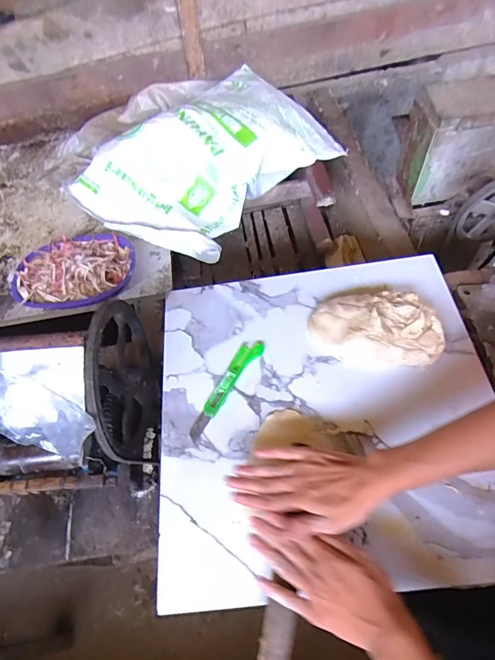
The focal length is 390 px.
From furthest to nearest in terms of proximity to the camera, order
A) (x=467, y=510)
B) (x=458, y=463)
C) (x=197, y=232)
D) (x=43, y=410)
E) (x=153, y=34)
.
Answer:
(x=153, y=34)
(x=197, y=232)
(x=43, y=410)
(x=467, y=510)
(x=458, y=463)

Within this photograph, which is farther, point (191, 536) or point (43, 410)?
point (43, 410)

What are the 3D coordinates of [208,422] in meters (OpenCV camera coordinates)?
(-0.059, 0.140, 0.597)

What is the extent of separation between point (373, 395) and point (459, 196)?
2.278ft

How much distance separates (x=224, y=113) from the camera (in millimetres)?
1048

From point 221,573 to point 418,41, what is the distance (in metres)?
1.791

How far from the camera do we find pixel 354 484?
457mm

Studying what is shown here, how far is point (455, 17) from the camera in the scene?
1.373 meters

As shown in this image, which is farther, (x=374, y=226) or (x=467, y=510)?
(x=374, y=226)

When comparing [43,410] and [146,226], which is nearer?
[43,410]

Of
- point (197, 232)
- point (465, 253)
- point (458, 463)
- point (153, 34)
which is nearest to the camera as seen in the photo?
point (458, 463)

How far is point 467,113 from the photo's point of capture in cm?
86.9

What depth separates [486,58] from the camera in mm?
1503

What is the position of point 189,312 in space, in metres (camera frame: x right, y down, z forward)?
(-0.106, -0.031, 0.716)

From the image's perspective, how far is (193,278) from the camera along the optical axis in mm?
1220

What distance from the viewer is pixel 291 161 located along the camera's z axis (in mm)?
1097

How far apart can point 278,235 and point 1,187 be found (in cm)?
93.3

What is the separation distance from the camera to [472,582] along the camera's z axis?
0.466 meters

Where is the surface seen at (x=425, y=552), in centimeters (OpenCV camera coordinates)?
(22.0, 27.4, 48.5)

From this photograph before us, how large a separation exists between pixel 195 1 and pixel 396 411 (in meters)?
1.354

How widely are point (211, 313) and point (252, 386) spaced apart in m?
0.164

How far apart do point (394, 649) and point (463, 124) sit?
93.6 cm

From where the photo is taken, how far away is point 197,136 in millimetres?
1011
